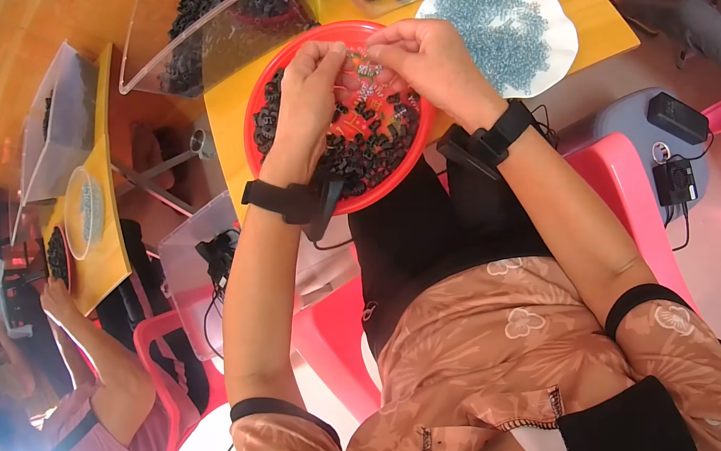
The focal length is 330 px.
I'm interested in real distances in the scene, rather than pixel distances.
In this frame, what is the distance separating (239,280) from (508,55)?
13.95 inches

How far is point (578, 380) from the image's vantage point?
0.579ft

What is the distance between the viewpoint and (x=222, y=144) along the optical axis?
45.6cm

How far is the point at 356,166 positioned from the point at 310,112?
0.121 m

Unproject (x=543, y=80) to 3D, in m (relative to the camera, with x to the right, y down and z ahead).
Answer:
(0.192, -0.159, 0.289)

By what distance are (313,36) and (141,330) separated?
664 mm

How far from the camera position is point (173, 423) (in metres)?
0.507

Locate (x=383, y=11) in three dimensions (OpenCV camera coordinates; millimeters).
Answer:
(19, -280, 366)

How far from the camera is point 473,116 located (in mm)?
241

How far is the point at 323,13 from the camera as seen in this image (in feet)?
1.329

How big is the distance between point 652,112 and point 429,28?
0.489 meters

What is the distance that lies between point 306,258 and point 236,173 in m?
0.590

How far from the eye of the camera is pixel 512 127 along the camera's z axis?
228 millimetres

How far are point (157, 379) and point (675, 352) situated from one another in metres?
0.816

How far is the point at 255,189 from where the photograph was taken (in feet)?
0.900

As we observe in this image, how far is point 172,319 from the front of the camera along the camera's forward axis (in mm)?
686

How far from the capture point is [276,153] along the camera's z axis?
10.50 inches

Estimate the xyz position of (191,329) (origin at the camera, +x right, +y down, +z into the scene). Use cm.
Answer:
(-43.1, 25.4, 71.3)
